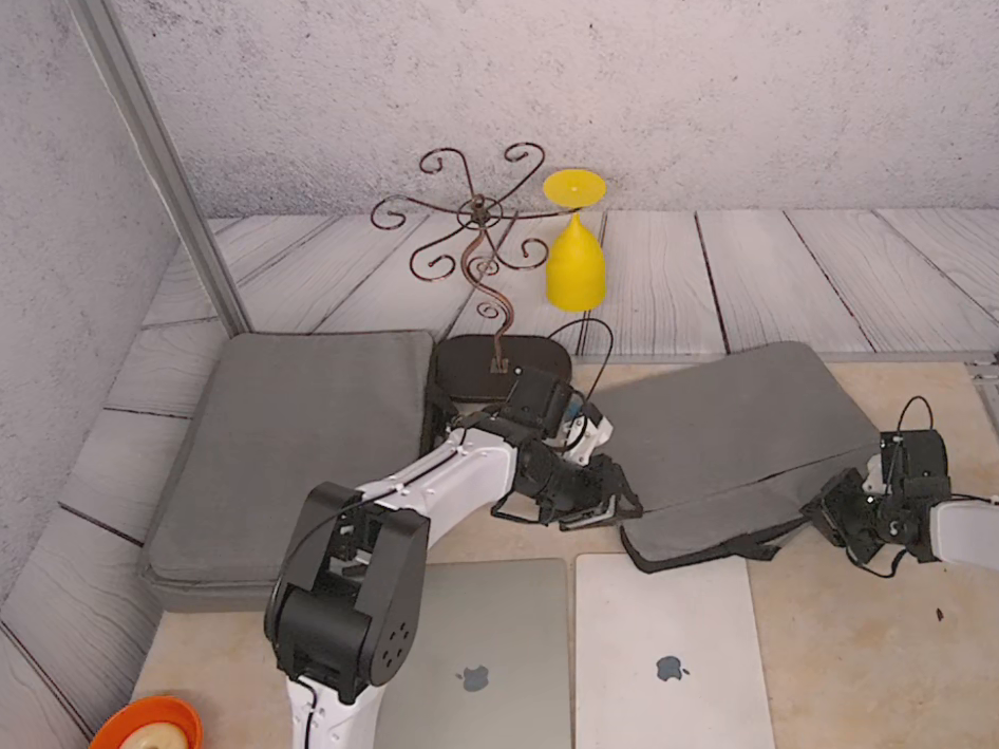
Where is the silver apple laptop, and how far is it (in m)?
(513, 693), 0.886 m
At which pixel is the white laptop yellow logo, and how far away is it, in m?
(674, 712), 0.870 m
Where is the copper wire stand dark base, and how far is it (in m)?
(495, 368), 1.188 m
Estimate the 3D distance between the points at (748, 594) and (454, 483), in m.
0.466
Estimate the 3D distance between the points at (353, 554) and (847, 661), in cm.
60.3
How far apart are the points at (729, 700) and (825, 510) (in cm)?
24.1
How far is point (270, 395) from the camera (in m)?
1.089
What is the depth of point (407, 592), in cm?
56.2
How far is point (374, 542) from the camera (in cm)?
59.2
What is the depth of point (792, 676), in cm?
90.6
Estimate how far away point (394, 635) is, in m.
0.560
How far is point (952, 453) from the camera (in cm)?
112.5
